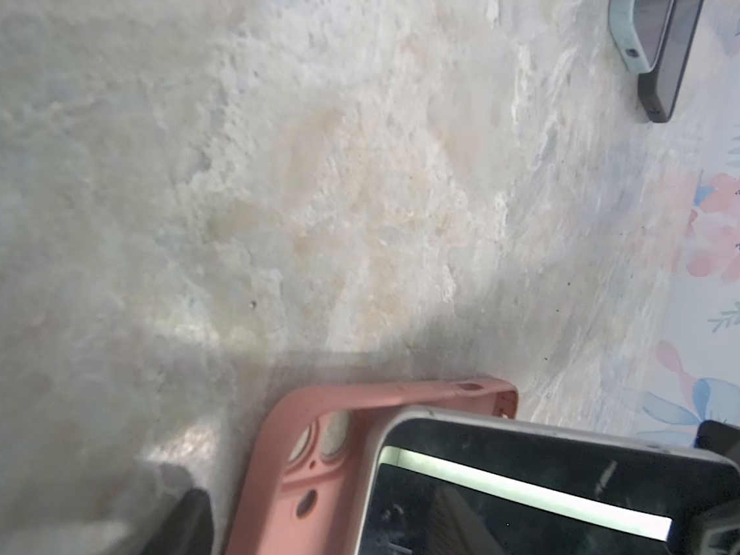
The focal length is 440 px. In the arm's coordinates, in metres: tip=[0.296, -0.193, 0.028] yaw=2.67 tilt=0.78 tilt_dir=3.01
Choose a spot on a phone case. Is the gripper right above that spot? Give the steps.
Phone case: at (287, 537)
Where the gripper would land: (283, 485)
Error right in the image: about 0.005 m
Error up in the image: about -0.020 m
Image right, in the arm's axes = (cos(yaw), sin(yaw)) = (cos(2.67), sin(2.67)) = (-0.891, 0.454)
Image up, in the arm's axes = (-sin(yaw), cos(yaw)) = (-0.454, -0.891)
Move = error right * image right + error up * image up = 0.005 * (-0.891, 0.454) + (-0.020) * (-0.454, -0.891) = (0.005, 0.020) m
Goal = tip + move = (0.296, -0.193) + (0.005, 0.020) = (0.301, -0.173) m
Length of the move = sqrt(0.005^2 + 0.020^2) = 0.021 m
Lined up (within 0.02 m)? 0.021 >= 0.02, so no
